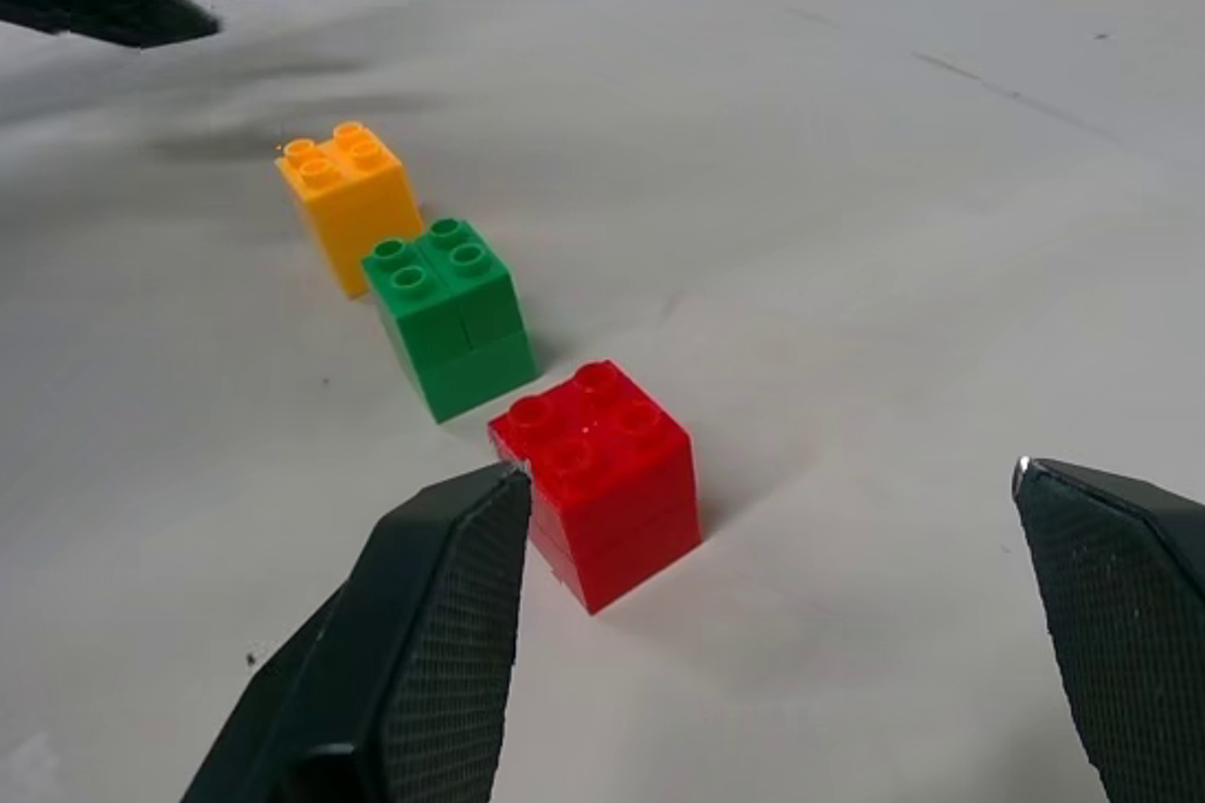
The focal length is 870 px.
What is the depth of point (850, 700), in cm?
15.8
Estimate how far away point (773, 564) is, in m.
0.186
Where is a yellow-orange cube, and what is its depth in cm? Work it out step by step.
Location: (347, 181)
Edges: (311, 226), (406, 177)
Apparent size = √((406 - 311)² + (226 - 177)²) = 107 px
Actual size ≈ 3.1 cm
Distance = focal length · actual size / apparent size = 870 · 3.1 / 107 = 25.2 cm
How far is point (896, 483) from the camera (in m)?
0.198
